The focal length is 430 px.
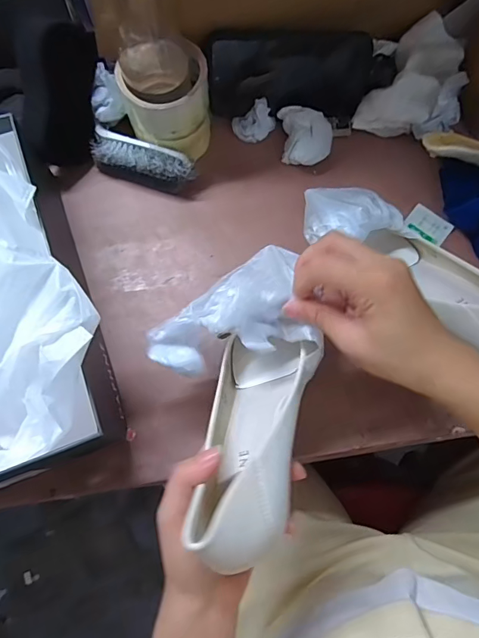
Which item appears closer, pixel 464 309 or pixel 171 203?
pixel 464 309

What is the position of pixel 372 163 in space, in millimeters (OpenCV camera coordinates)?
(145, -170, 472)

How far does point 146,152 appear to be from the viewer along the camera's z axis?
0.435 metres

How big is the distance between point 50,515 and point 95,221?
817 millimetres

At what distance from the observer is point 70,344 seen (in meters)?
0.300

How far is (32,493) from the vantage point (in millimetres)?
381

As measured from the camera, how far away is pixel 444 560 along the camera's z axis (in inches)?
16.19

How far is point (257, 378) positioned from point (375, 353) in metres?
0.118

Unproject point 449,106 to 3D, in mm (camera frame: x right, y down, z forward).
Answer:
(216, -219, 443)

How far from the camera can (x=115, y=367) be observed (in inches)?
16.32

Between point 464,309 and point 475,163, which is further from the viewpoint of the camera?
point 475,163

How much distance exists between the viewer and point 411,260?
426 millimetres

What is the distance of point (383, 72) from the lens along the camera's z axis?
0.456 m

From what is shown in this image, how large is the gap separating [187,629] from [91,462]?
177 millimetres

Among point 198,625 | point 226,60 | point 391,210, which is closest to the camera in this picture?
point 198,625

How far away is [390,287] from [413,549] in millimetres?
298

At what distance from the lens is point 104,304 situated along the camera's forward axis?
43.0 cm

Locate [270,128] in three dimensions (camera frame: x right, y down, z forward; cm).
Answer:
(3.4, -20.9, 47.2)

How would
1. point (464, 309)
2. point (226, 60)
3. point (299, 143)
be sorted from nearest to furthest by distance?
point (464, 309)
point (299, 143)
point (226, 60)

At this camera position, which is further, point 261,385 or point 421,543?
point 421,543

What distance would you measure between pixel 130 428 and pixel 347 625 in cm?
24.9

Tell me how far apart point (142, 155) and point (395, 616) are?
0.472 metres

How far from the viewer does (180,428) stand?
40.0cm
